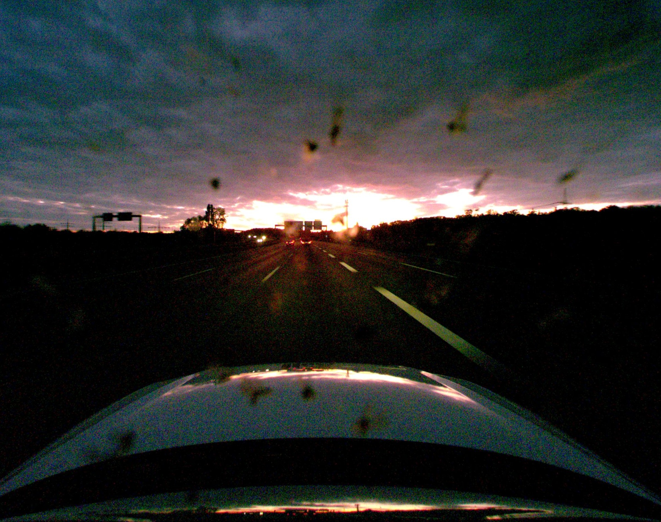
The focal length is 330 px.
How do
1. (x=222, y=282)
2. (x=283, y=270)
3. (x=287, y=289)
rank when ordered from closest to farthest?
(x=287, y=289) < (x=222, y=282) < (x=283, y=270)

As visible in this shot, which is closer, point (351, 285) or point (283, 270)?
point (351, 285)

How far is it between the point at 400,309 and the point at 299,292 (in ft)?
10.7

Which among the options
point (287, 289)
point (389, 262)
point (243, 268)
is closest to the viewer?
point (287, 289)

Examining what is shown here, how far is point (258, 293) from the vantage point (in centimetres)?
921

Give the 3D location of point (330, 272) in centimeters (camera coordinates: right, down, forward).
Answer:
(-1, 51, 1469)

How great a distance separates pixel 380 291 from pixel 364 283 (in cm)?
175

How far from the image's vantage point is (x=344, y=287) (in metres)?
10.4

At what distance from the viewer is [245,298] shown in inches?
334

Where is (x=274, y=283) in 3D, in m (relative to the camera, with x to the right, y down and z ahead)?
(-1.92, 0.77, 11.30)

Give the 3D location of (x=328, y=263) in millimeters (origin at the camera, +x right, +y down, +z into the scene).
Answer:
(-134, 137, 19932)

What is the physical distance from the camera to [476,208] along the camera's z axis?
237 ft

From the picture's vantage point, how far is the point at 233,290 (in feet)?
32.6

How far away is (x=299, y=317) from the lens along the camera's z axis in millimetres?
6397

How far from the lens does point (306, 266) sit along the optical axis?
18126mm

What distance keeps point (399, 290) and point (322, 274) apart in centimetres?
495

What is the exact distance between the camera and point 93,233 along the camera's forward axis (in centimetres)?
6747

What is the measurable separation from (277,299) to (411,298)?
3.32m

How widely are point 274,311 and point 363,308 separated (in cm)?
188

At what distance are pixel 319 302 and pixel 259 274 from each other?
22.5 ft

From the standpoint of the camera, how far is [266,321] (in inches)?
237

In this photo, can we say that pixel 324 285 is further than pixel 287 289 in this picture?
Yes

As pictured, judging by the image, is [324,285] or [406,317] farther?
[324,285]
